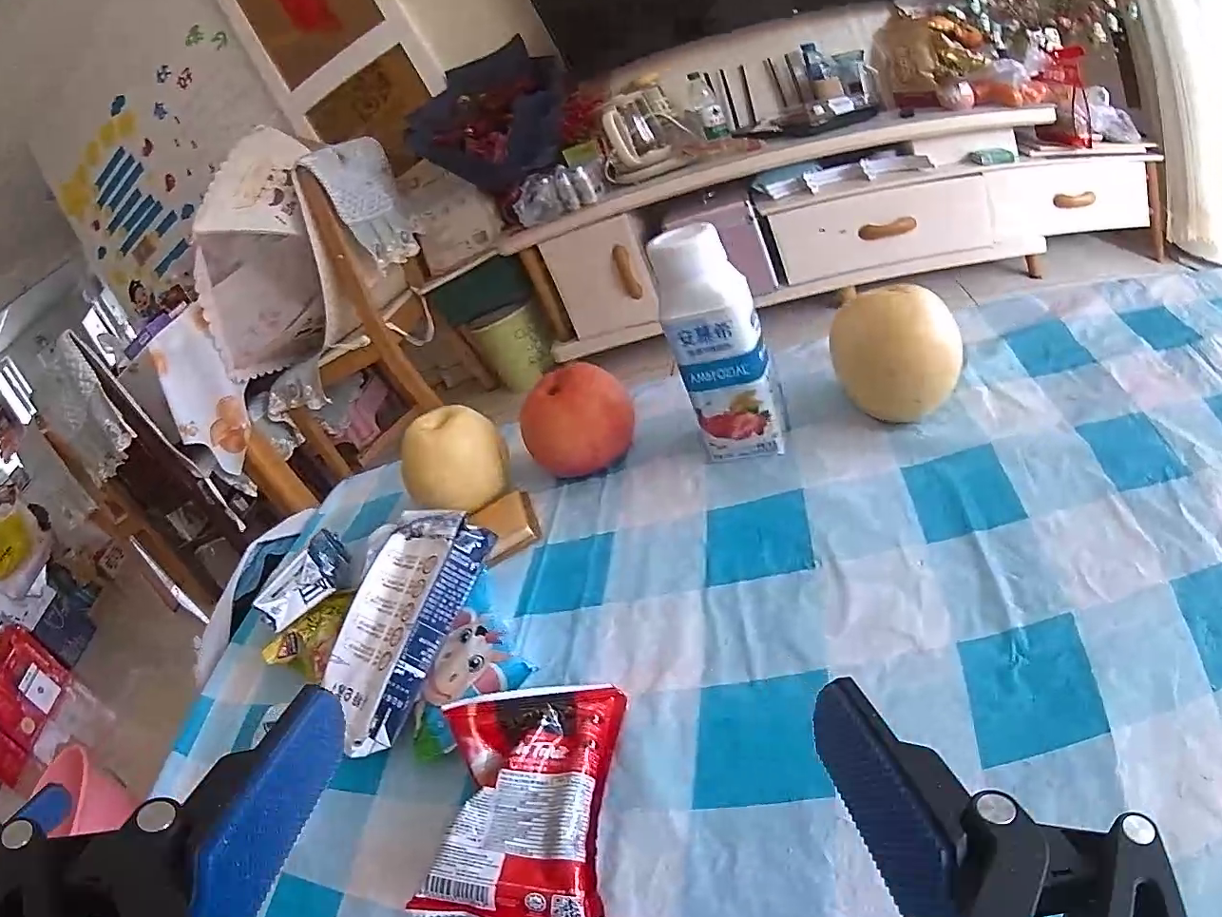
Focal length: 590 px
### Any idea how wide the apple at (577,412) is?
A) 4.4 cm
B) 7.5 cm
B) 7.5 cm

### depth check: the yogurt bottle vs the apple at (577,412), which is farther
A) the yogurt bottle
B) the apple
B) the apple

